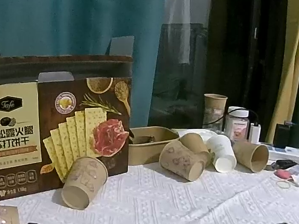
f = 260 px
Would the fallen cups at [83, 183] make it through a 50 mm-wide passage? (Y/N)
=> N
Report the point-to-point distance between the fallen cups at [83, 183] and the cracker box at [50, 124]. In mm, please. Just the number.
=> 128
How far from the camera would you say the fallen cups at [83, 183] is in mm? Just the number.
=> 439
